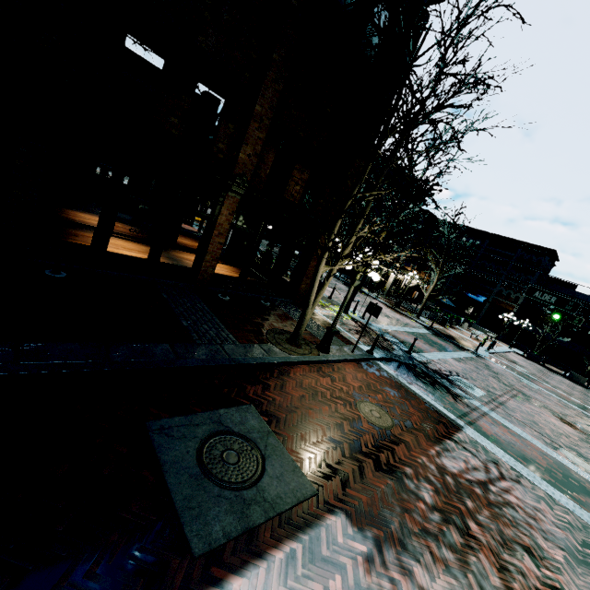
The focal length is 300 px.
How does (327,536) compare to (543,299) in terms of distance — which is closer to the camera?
(327,536)

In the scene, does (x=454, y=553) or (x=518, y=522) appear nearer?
(x=454, y=553)

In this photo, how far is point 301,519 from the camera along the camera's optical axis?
4.07m

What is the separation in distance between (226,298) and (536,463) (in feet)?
35.9

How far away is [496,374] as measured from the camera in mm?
18000

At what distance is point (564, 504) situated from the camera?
7.13m

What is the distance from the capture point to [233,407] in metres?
5.64

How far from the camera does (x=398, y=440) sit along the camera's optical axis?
6.90 meters

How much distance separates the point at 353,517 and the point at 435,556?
1313 millimetres

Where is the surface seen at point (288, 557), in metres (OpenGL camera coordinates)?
(-0.08, -3.15, -3.54)

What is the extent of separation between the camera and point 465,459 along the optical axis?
727cm

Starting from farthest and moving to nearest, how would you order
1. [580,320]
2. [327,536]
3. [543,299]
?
[580,320]
[543,299]
[327,536]

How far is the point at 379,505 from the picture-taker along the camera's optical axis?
4840mm

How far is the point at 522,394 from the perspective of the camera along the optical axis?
15992mm

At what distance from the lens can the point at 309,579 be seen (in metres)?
3.41

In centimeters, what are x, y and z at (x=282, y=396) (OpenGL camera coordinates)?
(-28, -230, -666)

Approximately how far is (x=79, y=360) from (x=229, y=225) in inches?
258

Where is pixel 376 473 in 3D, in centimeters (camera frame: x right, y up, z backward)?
(153, -335, -554)

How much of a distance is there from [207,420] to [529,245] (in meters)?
45.8

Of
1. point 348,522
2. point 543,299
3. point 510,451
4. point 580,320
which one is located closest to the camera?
point 348,522

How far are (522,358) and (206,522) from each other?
3700cm

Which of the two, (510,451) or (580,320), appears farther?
(580,320)

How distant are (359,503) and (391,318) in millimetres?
18150
